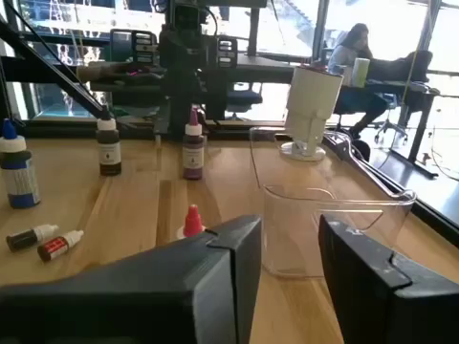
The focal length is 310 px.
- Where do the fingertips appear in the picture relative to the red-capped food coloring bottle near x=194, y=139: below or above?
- below
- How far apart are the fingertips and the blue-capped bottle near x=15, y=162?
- 0.434 metres
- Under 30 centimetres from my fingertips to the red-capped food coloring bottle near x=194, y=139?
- nope
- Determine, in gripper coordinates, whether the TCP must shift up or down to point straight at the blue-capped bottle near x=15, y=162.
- down
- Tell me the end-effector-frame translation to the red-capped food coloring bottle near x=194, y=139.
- 0.131 metres to the left, 0.075 metres down, 0.418 metres forward
